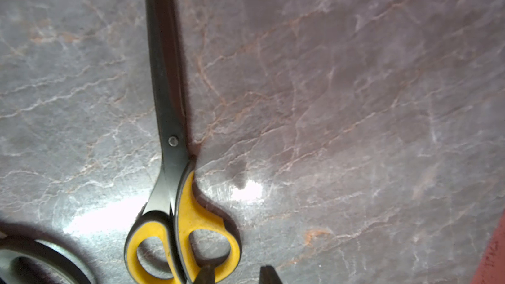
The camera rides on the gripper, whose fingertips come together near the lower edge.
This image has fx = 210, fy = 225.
Is the scissors located at (172,215) beyond where the jaws end up after a 0.06 m advance along their pointing direction?
Answer:
no
Follow the gripper's pointing line: does it get within 0.022 m of the scissors located at (172,215)?
Answer:
no
